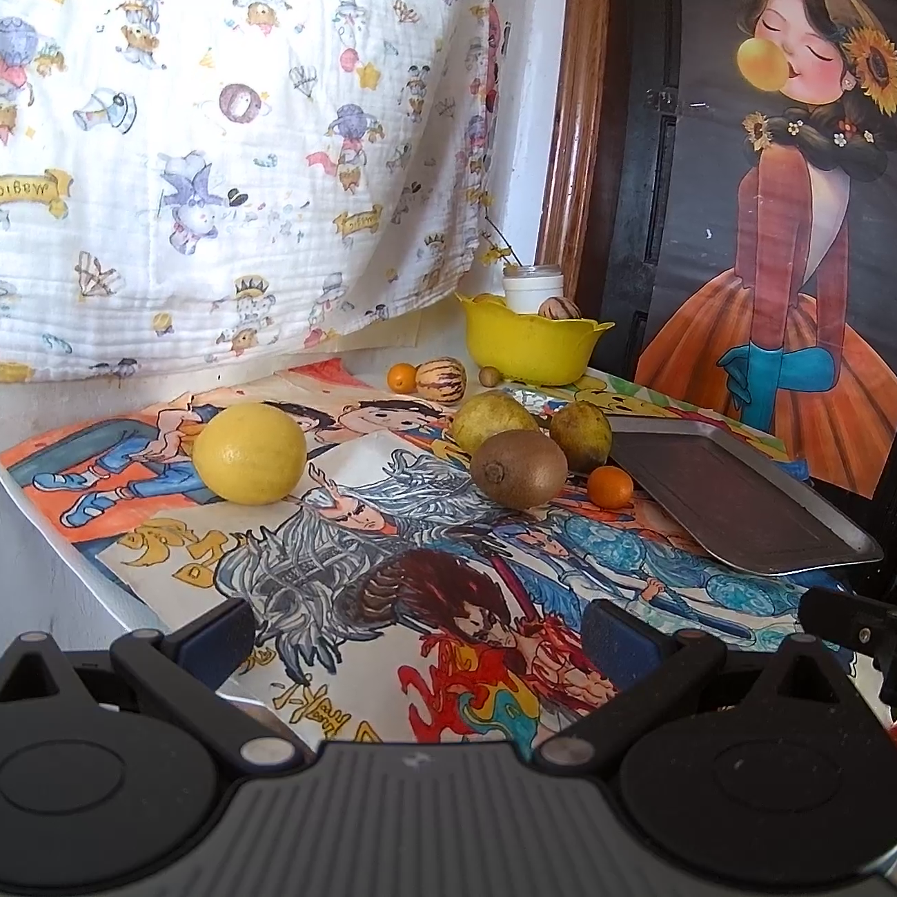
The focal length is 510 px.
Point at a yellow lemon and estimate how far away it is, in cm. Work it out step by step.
Location: (250, 452)
Opposite edges: (223, 499), (277, 408)
Size in the image = √((277 - 223)² + (499 - 408)²) = 106 px
True size ≈ 5.7 cm
Distance = focal length × true size / size in the image = 510 × 5.7 / 106 = 27.4 cm
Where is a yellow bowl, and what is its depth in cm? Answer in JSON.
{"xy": [527, 341], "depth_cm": 60.9}
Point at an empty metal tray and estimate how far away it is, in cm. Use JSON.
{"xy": [731, 503], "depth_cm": 37.5}
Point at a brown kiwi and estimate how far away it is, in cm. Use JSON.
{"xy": [517, 468], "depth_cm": 30.4}
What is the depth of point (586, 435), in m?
0.384
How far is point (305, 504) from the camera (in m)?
0.287
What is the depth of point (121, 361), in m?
0.306
